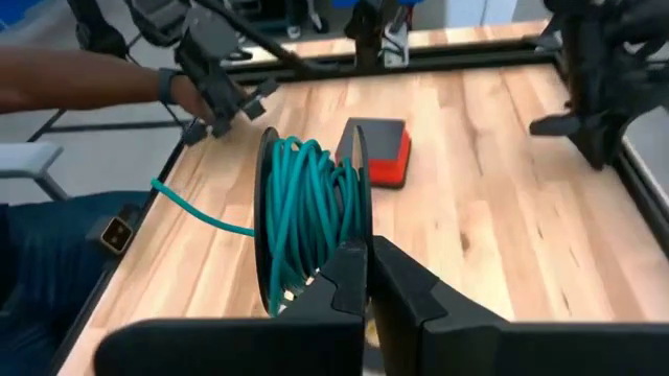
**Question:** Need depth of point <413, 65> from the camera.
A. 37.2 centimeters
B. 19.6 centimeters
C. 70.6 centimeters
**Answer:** C.

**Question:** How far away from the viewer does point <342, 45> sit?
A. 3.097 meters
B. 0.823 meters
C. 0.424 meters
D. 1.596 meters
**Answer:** B.

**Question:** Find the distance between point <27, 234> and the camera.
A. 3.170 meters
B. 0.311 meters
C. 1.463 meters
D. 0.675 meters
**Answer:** D.

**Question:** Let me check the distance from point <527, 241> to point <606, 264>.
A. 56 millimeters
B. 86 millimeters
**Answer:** B.

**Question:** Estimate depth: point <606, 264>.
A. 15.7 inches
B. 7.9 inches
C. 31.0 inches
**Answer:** A.

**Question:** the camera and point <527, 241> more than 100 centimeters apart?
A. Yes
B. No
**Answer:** B.

